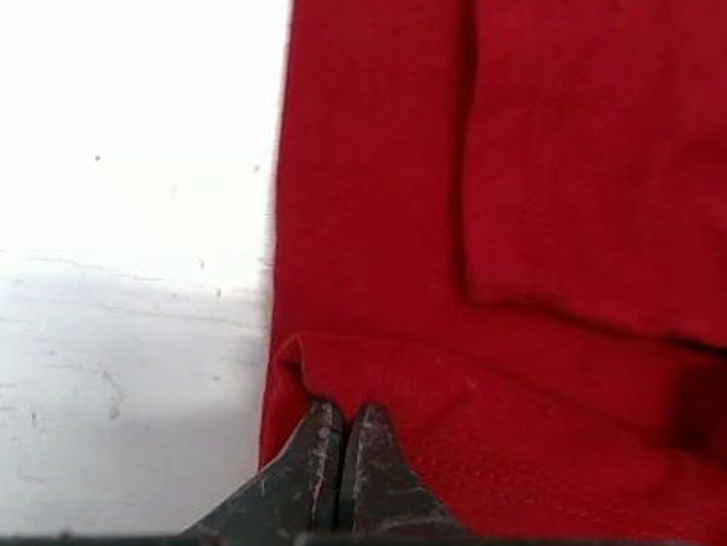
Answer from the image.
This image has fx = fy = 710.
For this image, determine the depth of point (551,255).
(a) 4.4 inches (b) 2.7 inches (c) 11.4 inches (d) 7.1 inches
(d)

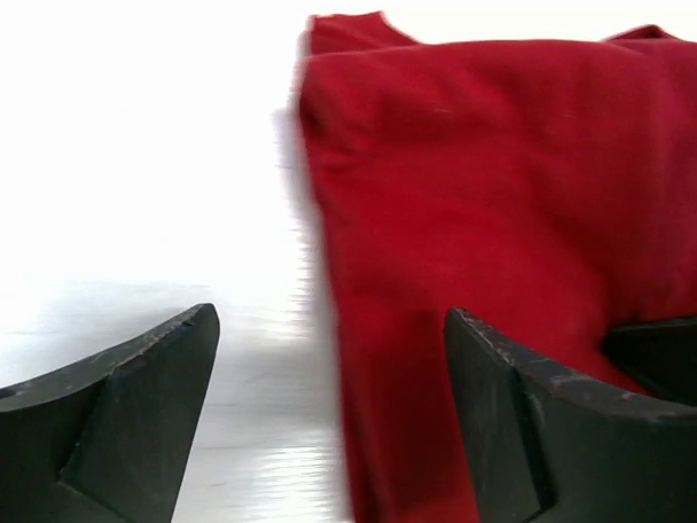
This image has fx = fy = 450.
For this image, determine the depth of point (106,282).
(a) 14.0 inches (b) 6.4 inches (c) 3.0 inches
(b)

